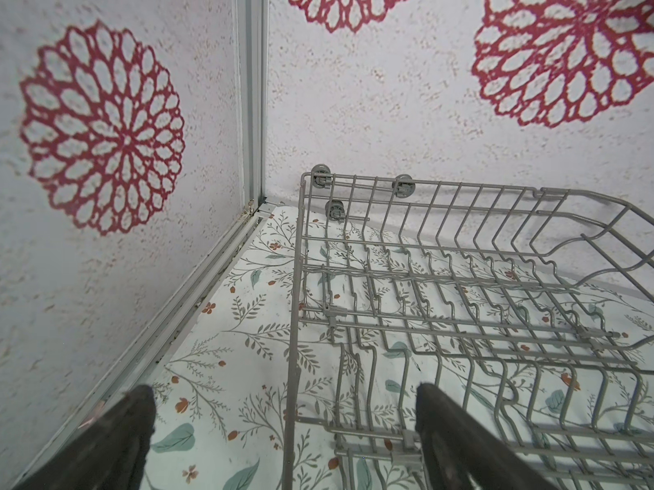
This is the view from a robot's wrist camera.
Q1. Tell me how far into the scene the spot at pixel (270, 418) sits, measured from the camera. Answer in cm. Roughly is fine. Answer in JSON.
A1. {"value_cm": 24}

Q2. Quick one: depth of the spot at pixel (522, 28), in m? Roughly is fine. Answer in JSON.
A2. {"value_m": 0.35}

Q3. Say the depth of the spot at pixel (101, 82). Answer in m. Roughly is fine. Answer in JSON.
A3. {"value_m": 0.20}

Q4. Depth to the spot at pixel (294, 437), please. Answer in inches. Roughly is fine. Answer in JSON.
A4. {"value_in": 9}

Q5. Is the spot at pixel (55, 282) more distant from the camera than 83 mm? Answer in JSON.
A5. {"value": true}

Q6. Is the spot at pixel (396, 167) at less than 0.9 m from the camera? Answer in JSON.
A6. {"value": true}

